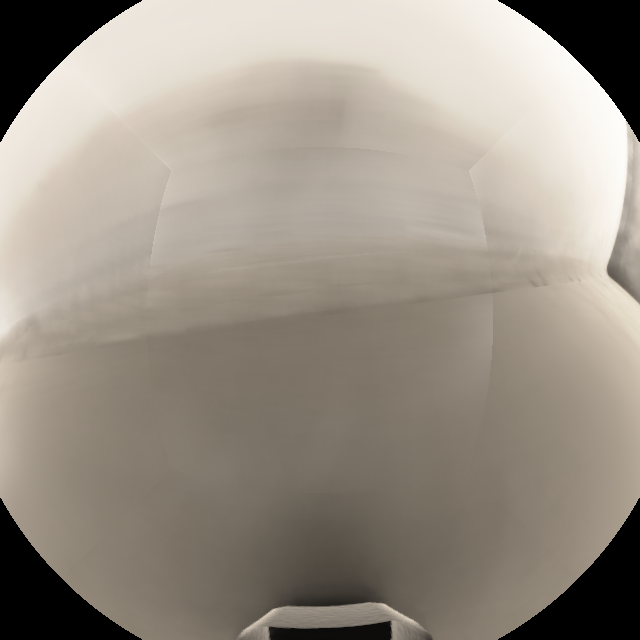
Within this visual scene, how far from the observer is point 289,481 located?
2.0 centimetres

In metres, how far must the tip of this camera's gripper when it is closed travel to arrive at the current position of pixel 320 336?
0.092

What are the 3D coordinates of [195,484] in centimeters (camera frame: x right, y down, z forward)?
(-1.5, 2.0, 1.8)

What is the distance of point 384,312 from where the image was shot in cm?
4.5

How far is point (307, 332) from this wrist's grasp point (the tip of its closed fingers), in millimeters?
91

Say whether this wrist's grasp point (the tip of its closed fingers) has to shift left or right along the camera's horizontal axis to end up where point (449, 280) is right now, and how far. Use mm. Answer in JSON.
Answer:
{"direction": "right", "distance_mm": 39}

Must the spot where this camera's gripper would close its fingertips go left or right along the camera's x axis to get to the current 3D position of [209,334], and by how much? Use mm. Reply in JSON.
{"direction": "left", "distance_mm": 19}

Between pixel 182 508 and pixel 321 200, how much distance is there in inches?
2.29

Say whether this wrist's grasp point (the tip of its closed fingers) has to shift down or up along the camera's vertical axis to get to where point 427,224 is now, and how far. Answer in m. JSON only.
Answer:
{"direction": "up", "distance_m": 0.025}

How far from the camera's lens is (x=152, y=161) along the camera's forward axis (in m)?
0.028

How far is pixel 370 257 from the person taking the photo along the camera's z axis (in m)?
0.052

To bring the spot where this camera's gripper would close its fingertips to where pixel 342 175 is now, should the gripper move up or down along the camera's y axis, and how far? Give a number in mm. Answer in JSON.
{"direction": "up", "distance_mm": 30}

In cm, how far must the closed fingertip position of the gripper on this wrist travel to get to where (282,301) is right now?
8.5

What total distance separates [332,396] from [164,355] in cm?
3.3

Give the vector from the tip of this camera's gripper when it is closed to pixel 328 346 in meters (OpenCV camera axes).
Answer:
(0.004, 0.006, -0.094)

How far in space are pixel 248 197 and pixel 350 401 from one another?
43 millimetres

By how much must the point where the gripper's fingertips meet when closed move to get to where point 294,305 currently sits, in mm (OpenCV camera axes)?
(-2, -2, -86)

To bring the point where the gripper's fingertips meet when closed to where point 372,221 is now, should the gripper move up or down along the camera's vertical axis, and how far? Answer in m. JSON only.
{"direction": "up", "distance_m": 0.023}

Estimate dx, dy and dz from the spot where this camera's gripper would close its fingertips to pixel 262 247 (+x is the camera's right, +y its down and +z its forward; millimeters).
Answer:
(-10, -15, -85)

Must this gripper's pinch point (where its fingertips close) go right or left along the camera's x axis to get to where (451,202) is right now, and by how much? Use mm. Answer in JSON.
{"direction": "right", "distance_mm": 40}
